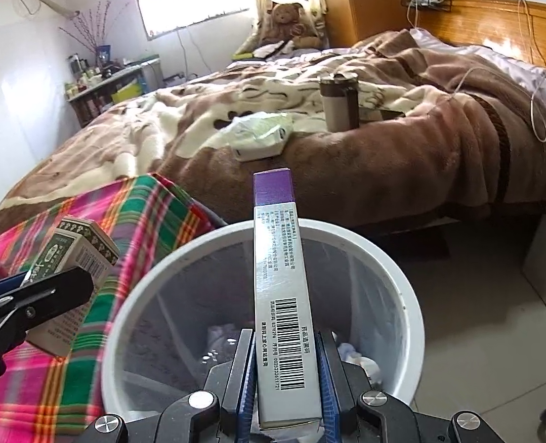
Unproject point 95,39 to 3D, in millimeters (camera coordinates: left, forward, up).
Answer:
(1535, 2072, 1656)

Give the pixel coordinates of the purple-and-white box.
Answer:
(284, 312)

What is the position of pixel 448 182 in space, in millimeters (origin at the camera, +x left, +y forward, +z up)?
(-343, 546, 87)

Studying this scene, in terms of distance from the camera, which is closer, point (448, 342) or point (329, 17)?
point (448, 342)

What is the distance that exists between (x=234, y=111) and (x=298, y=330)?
771mm

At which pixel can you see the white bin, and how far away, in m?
(411,331), 0.170 m

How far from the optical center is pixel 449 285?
0.75m

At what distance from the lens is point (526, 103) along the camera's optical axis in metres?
0.50

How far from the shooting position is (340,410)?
6.7 cm

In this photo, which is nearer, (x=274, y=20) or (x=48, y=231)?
(x=48, y=231)

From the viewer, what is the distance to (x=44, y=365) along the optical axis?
20.6cm

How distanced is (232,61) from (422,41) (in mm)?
1474

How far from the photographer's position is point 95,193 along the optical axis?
46.9 centimetres

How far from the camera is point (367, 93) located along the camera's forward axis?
73.3cm

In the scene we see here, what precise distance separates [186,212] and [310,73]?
0.84 meters

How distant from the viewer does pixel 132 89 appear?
207.9 centimetres

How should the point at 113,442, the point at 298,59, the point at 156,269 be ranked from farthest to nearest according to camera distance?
the point at 298,59
the point at 156,269
the point at 113,442

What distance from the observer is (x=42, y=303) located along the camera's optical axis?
0.10 metres

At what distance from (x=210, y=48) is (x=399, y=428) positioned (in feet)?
9.18
